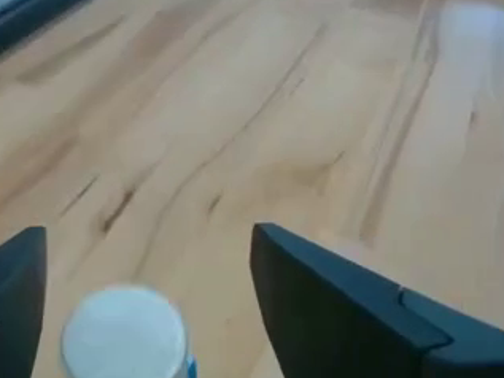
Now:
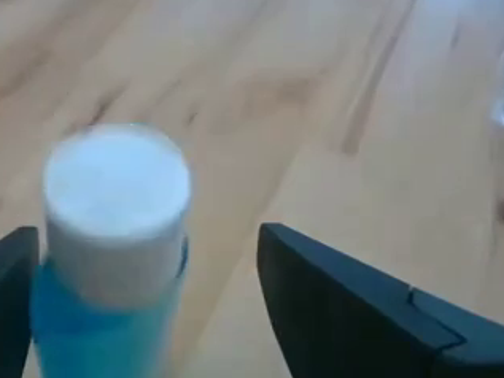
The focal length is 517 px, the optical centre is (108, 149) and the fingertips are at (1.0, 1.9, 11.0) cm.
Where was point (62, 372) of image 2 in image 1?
out of view
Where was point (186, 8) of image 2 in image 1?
[208, 89]
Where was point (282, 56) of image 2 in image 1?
[300, 139]
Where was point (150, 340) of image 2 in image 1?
out of view
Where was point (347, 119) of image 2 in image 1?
[365, 205]
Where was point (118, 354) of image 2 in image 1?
out of view
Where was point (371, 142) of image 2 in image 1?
[388, 229]
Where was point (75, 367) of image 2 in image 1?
out of view
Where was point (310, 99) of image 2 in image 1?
[327, 186]
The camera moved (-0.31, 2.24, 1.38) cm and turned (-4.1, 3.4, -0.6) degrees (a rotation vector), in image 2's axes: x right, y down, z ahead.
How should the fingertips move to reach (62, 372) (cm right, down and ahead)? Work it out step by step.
Match in image 1: out of view, so can't triangulate
Depth: about 9.6 cm
Right of the camera = (x - centre x) * depth / focal length = (62 - 108) * 9.6 / 517 = -0.9 cm
Down from the camera = (y - centre y) * depth / focal length = (372 - 149) * 9.6 / 517 = 4.1 cm
Offset = (right, down, depth) - fingertips = (-0.9, 4.1, 9.6) - (1.0, 1.9, 11.0) = (-1.9, 2.2, -1.4) cm
Between the fingers? maybe
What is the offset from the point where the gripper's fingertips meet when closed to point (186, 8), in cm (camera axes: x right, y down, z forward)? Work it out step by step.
Match in image 1: (208, 89)
Lens distortion: small
With the camera's turn undone = (208, 89) rotated by (4.1, -3.4, 0.6) degrees = (178, 53)
Disparity in y = 53 - 8 = 45 px
Pixels from centre = 53 - 149 = -96 px
Depth = (focal length * move down - pixels from centre * move ahead) / disparity = (517 * 2.24 - (-96) * 1.38) / 45 = (1158.08 - (-132.48)) / 45 = 1290.56 / 45 = 28.7 cm
Right of the camera = (x - centre x) * depth / focal length = (186 - 108) * 28.7 / 517 = 4.3 cm
Down from the camera = (y - centre y) * depth / focal length = (8 - 149) * 28.7 / 517 = -7.8 cm
Offset = (right, down, depth) - fingertips = (4.3, -7.8, 28.7) - (1.0, 1.9, 11.0) = (3.3, -9.7, 17.7) cm
Between the fingers? no
